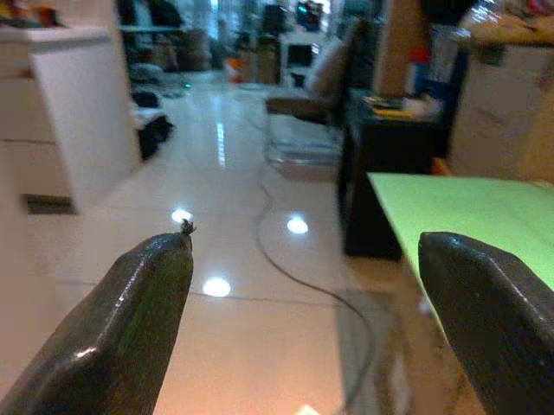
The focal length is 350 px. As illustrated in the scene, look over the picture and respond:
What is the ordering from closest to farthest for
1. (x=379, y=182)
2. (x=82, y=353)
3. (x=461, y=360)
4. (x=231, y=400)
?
(x=82, y=353), (x=461, y=360), (x=379, y=182), (x=231, y=400)

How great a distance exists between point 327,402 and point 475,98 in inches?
33.21

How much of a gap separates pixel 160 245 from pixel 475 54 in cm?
105.8

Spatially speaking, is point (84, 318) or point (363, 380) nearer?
point (84, 318)

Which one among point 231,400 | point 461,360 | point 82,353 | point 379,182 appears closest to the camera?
point 82,353

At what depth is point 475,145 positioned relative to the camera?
2.878 ft

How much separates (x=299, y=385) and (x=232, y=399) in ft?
0.544

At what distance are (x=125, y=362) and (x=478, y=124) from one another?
0.994 metres

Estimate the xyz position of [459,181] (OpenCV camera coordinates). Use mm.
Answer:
(365, -58, 712)

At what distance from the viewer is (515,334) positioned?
0.063 metres

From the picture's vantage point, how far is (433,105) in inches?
44.16

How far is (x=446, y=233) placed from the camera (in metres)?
0.091

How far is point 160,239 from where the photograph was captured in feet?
0.283

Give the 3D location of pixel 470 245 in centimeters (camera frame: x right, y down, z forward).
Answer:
(4.4, 0.8, 8.1)

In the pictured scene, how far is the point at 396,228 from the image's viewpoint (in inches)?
20.61

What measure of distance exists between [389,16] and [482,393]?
1.449m

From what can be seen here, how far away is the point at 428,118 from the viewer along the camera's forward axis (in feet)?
3.597

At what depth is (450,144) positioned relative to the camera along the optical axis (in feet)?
3.285

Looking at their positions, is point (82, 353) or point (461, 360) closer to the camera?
point (82, 353)

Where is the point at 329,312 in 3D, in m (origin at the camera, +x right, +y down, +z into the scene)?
(0.149, 0.314, 1.069)

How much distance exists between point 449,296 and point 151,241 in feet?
0.241

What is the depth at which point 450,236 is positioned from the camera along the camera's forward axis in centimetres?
8.9
